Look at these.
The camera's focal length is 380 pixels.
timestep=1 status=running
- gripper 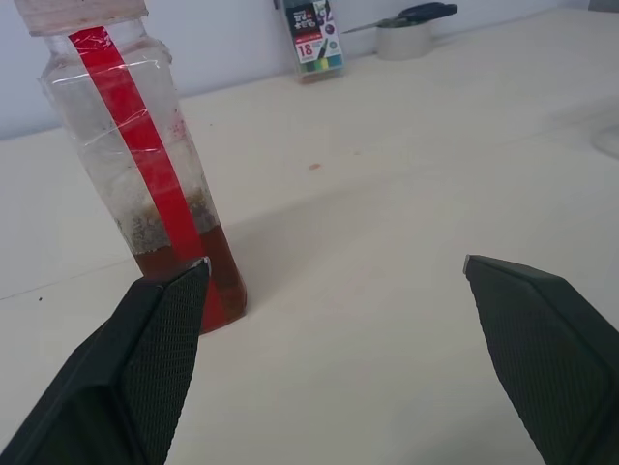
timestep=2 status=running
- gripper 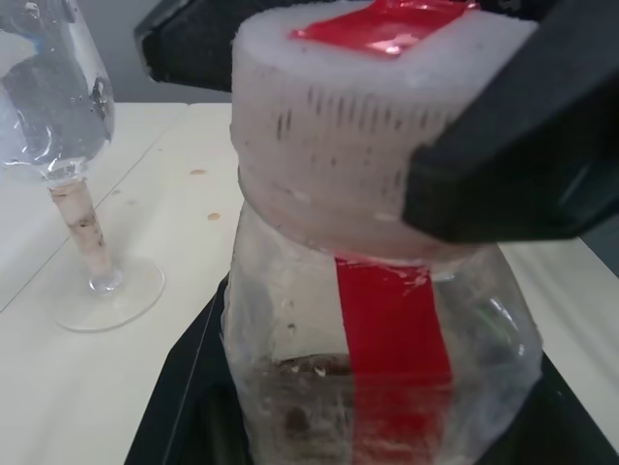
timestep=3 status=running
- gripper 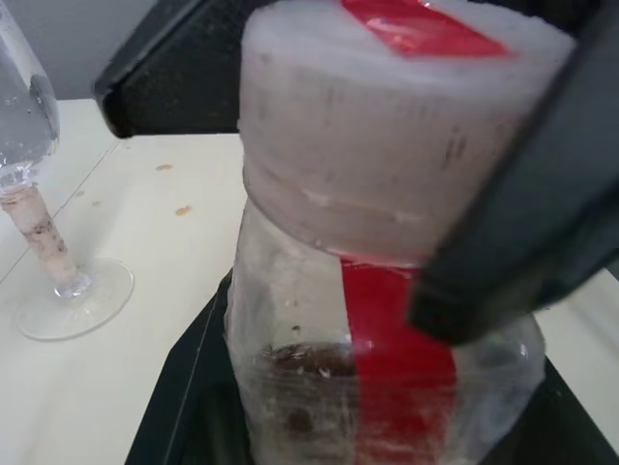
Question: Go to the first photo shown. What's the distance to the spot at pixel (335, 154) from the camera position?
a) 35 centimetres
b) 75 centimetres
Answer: a

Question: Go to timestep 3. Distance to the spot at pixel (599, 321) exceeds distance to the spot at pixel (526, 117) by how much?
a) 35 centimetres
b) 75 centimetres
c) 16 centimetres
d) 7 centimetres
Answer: c

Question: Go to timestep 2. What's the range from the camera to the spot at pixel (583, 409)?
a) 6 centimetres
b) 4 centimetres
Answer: a

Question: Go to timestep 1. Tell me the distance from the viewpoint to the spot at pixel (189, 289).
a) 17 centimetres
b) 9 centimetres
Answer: b

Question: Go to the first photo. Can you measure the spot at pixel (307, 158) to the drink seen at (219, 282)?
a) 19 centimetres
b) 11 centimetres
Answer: a

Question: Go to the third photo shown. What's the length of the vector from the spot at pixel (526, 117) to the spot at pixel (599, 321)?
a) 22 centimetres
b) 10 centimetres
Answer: a

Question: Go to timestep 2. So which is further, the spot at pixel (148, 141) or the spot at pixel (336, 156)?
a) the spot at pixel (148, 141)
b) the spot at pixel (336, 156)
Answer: a

